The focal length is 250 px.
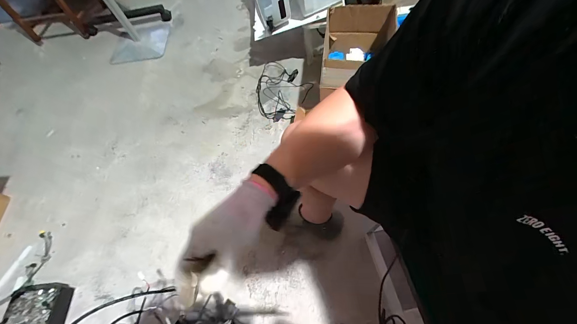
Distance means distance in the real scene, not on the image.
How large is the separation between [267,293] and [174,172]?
0.620 meters

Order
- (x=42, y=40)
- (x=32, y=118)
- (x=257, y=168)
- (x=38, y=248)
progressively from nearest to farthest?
(x=257, y=168) → (x=38, y=248) → (x=32, y=118) → (x=42, y=40)

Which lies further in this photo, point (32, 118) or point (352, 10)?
point (32, 118)

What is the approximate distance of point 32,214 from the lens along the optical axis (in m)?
1.064

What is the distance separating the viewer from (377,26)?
3.353ft

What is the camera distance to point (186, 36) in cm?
141.3

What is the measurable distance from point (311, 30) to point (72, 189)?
48.91 inches

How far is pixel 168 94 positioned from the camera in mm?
1203

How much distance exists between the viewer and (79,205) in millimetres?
1061

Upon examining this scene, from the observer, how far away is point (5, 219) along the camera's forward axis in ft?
3.496

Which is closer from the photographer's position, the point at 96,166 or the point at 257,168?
the point at 257,168

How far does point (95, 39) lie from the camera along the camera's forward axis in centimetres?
142.4

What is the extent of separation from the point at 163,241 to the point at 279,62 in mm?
950

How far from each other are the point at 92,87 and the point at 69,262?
853mm

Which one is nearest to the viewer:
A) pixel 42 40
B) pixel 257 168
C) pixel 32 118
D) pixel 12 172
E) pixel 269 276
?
pixel 257 168

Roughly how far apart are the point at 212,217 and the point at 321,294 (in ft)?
2.222

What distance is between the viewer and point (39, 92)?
1277 mm

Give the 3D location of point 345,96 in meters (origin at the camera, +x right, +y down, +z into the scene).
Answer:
(0.090, -0.103, 0.400)

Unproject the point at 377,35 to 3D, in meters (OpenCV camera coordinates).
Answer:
(0.370, -0.529, 1.057)

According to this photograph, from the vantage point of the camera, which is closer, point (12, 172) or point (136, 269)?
point (136, 269)

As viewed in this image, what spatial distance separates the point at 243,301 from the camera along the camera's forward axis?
0.848 m

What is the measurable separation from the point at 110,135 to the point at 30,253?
55.1 centimetres

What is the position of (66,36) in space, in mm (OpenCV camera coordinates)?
(-1279, -724, 1458)
